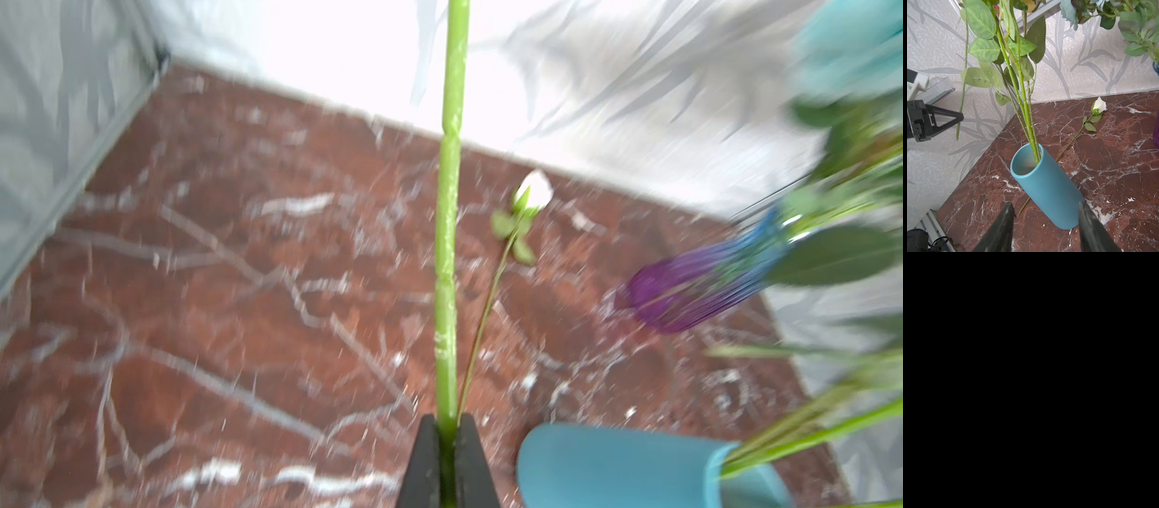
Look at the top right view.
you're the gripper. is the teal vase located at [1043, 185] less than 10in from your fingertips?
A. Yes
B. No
A. Yes
